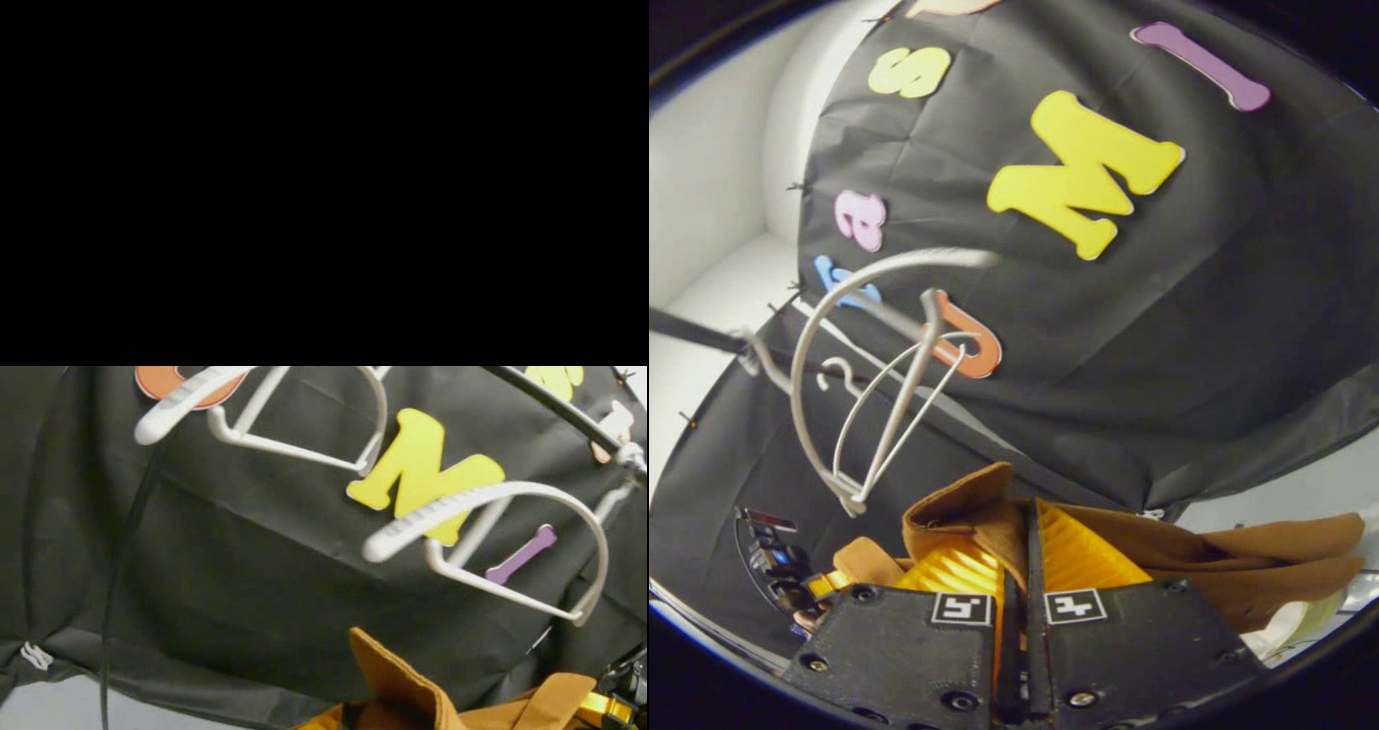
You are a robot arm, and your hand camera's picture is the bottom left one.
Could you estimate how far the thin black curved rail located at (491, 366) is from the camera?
198 millimeters

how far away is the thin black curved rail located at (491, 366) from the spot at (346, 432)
499 millimeters

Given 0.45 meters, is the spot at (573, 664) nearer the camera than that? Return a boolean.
false

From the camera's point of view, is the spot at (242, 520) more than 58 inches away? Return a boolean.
false

